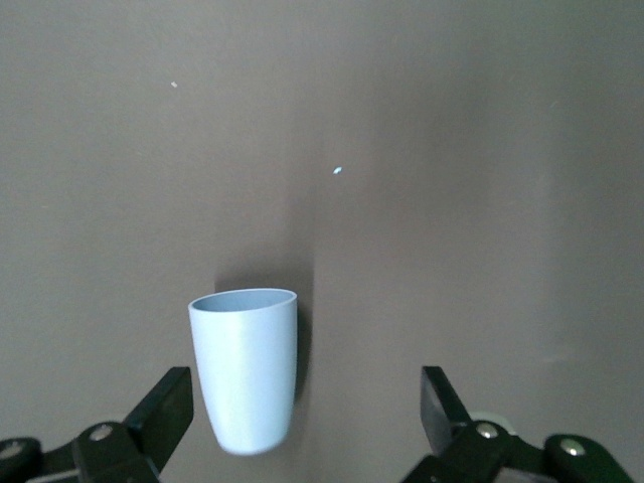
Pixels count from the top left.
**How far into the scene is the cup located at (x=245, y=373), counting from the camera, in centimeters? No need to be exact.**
25 cm

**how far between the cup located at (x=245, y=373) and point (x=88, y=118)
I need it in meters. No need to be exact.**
0.25 m

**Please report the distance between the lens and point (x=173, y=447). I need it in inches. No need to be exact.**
5 in

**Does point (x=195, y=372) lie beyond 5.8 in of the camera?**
Yes

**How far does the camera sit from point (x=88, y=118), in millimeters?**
322 mm

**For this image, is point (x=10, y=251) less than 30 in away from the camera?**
Yes

